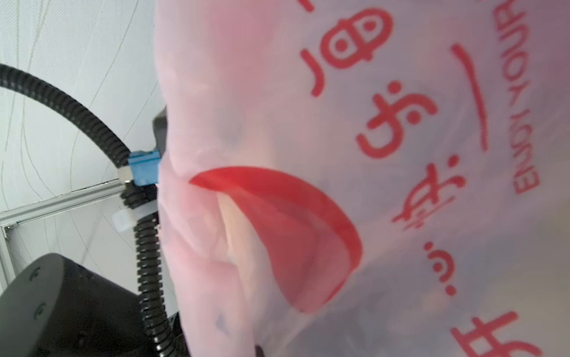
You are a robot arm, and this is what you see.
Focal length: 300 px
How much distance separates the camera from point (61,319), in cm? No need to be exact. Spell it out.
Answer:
ten centimetres
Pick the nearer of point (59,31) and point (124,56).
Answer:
point (59,31)
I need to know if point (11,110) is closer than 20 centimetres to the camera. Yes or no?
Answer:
no
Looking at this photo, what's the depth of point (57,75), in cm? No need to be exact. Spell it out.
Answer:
forty-five centimetres
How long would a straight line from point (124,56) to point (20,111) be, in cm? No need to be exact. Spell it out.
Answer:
twenty centimetres
